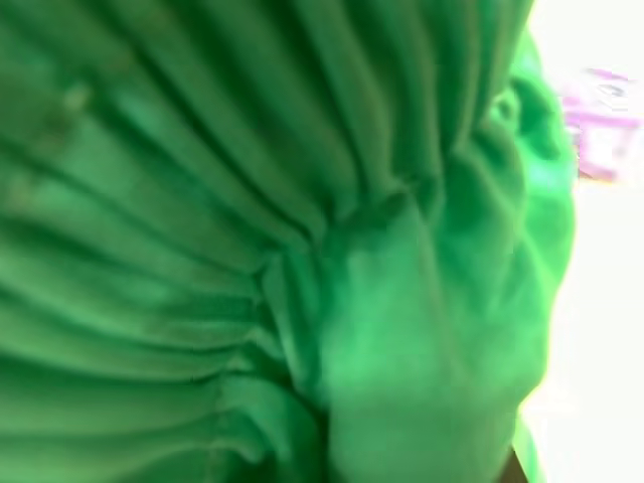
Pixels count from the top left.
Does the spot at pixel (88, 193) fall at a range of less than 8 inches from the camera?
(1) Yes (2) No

1

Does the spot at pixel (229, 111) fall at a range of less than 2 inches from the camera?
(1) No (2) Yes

1

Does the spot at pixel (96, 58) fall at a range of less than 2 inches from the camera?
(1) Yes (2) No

2

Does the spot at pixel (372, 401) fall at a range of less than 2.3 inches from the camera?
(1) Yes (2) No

2

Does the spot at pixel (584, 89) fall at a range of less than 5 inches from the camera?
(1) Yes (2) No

2

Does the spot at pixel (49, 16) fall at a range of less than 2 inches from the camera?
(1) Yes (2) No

2

